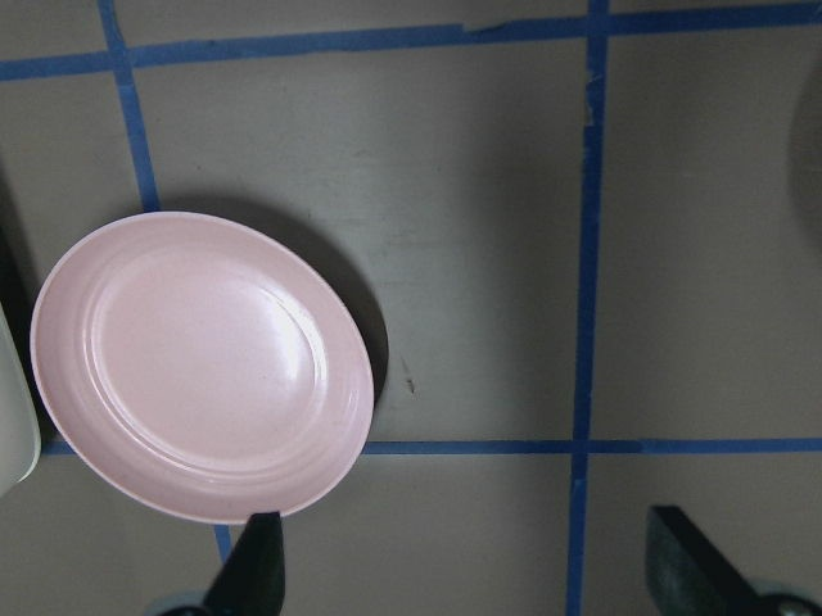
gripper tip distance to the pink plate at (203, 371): 23.4 cm
